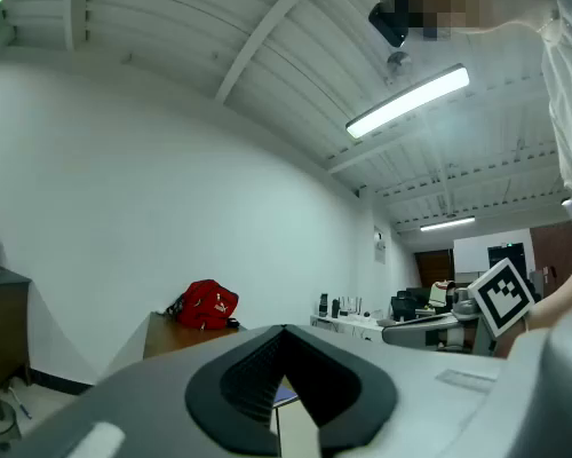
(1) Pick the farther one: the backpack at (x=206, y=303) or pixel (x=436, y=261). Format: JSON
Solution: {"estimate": "pixel (x=436, y=261)"}
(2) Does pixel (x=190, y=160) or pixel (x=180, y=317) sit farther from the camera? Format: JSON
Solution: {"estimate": "pixel (x=190, y=160)"}
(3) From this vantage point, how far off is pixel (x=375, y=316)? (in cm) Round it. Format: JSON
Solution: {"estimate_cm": 224}
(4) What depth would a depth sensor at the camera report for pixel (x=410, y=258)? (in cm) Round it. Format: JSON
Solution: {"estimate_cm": 472}
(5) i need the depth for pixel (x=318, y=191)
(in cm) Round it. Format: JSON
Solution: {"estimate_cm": 220}
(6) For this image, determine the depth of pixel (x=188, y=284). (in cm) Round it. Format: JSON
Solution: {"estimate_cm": 105}
